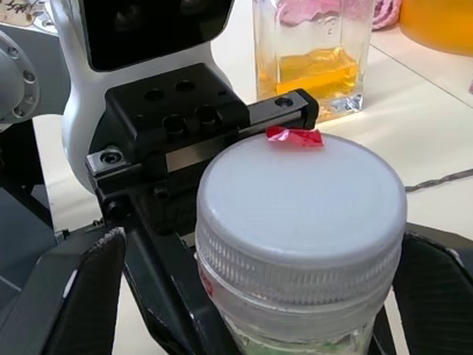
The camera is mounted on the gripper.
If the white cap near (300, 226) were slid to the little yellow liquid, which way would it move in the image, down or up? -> up
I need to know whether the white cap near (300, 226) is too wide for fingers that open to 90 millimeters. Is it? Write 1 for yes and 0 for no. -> 0
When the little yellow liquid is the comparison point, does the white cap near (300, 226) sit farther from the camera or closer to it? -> closer
